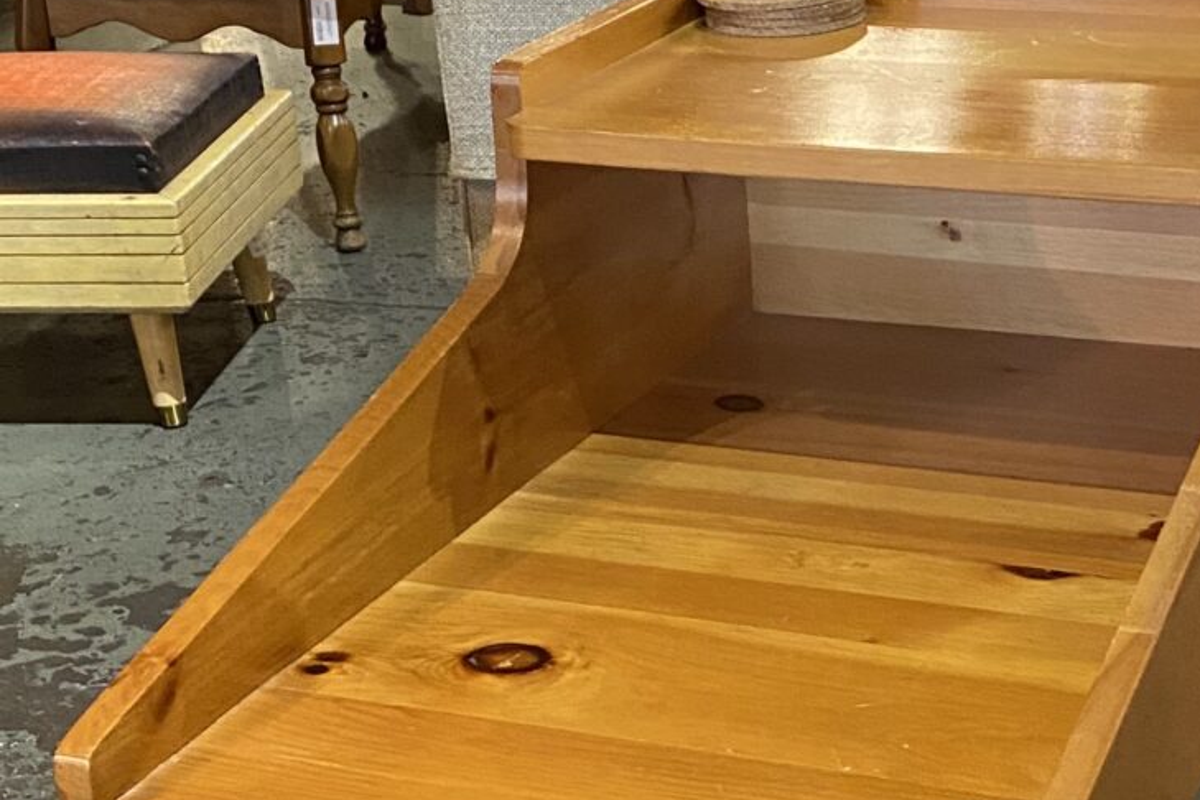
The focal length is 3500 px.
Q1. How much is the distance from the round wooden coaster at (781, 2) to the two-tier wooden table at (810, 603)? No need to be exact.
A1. Around 35 cm.

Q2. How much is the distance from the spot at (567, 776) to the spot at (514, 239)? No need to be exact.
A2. Around 33 cm.

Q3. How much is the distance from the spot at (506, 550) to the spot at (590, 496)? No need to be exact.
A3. Around 7 cm.

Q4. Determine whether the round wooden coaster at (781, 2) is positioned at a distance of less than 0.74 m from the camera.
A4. No.

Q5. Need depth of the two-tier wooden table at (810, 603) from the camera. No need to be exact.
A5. Roughly 168 cm.

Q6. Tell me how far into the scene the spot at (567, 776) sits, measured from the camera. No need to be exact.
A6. The depth is 154 cm.

